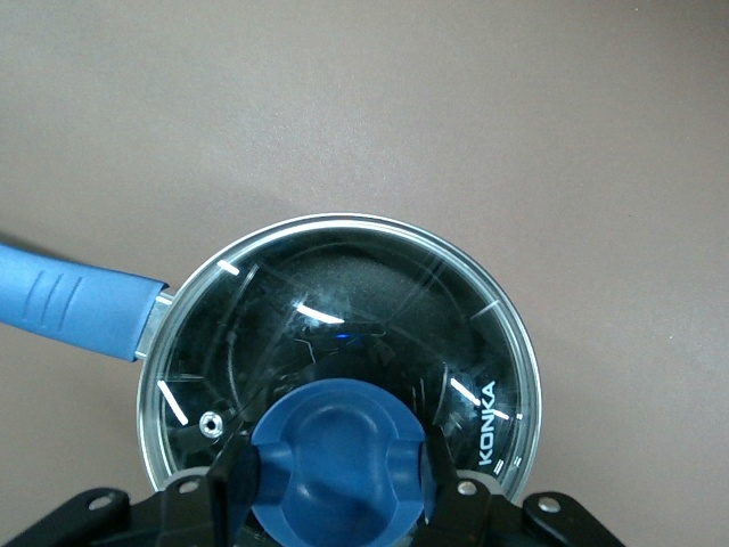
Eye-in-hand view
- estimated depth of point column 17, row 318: 0.182 metres
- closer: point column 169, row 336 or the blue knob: The blue knob
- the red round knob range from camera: Can't see any red round knob
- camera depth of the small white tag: Can't see any small white tag
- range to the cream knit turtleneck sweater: No cream knit turtleneck sweater visible
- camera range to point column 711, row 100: 0.274 metres
